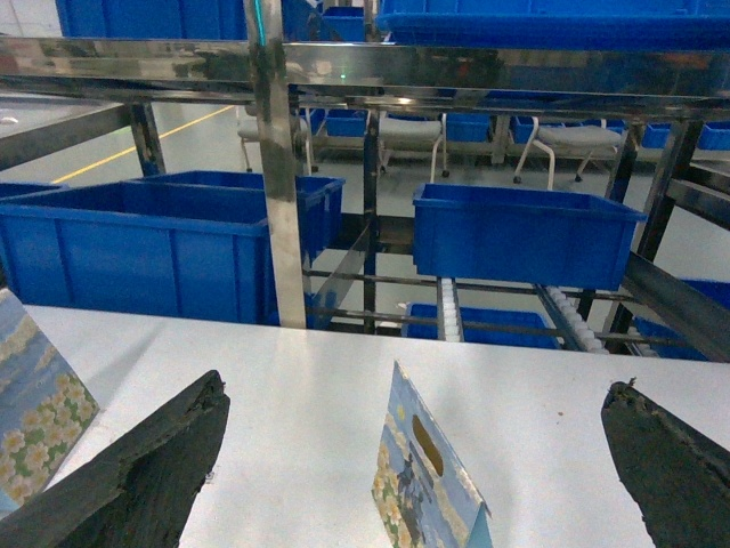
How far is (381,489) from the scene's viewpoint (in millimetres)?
394

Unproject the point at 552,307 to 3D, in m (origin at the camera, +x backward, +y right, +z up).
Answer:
(-0.930, 0.362, -0.049)

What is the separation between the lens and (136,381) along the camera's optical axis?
53.7 centimetres

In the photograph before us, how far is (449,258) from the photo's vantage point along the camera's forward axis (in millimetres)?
1008

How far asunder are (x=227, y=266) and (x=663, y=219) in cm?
105.7

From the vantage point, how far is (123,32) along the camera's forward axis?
760 millimetres

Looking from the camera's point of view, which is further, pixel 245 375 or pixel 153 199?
pixel 153 199

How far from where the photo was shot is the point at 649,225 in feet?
3.824

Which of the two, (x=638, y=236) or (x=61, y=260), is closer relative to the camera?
(x=61, y=260)

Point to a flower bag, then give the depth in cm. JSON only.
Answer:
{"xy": [426, 485], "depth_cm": 31.3}

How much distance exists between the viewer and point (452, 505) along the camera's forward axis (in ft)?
0.902

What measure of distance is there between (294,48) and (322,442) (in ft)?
1.294

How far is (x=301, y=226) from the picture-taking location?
0.566 m

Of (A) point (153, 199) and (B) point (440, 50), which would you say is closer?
(B) point (440, 50)

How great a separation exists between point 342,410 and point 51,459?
0.279 metres

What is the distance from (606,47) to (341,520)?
0.499m

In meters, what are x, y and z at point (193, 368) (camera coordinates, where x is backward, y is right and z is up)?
(-0.559, -0.222, -0.104)

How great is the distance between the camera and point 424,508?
319 mm
